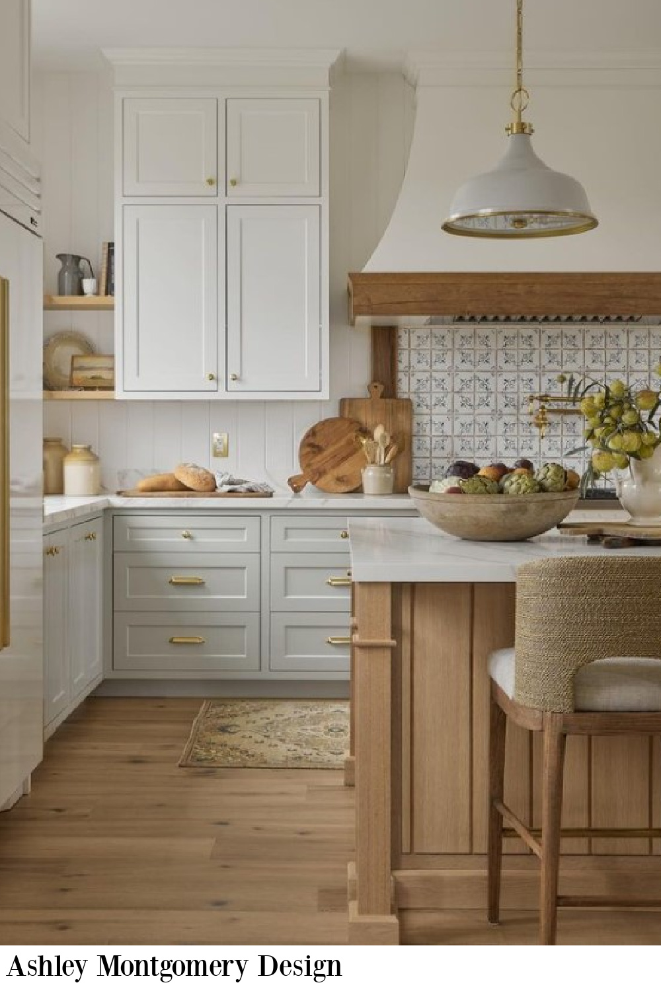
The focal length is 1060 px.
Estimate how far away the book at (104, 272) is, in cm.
482.8
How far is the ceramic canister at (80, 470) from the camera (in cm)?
477.0
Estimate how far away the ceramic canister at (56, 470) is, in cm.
488.3
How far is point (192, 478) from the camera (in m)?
4.633
